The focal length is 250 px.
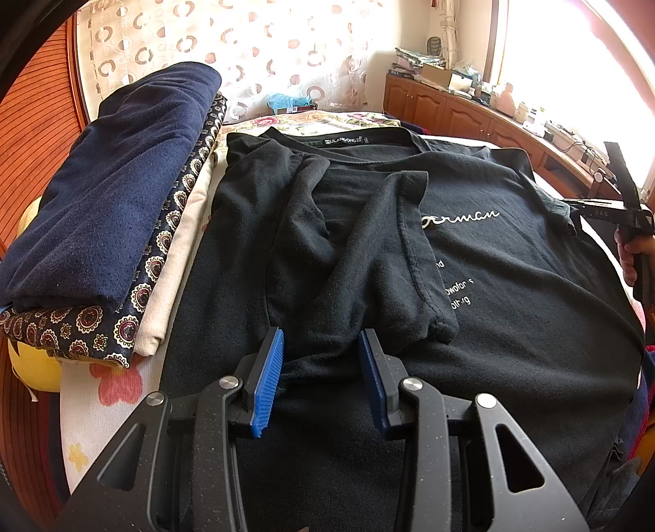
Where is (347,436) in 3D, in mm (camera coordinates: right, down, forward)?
(11, 71, 96)

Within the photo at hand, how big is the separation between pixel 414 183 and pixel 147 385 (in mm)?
226

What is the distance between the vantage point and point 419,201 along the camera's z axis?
0.183 meters

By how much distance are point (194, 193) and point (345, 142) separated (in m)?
0.186

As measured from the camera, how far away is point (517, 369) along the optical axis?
108 millimetres

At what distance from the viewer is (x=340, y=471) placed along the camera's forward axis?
0.086 m

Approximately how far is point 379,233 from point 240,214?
9.2cm

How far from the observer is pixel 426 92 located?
1309 mm

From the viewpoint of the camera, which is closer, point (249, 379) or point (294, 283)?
point (249, 379)

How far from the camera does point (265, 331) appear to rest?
0.123 m

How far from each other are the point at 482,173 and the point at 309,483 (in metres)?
0.325

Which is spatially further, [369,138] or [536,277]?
[369,138]

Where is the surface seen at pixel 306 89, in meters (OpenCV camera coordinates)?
(-0.112, -1.378, 1.504)

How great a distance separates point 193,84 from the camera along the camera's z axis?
15.8 centimetres

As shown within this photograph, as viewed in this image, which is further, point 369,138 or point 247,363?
point 369,138

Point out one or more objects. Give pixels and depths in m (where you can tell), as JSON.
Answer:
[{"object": "yellow cushion", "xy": [29, 360]}, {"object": "black T-shirt", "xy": [512, 295], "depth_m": 0.145}]

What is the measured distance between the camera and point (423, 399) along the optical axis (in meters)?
0.068

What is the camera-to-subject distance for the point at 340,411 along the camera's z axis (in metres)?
0.103
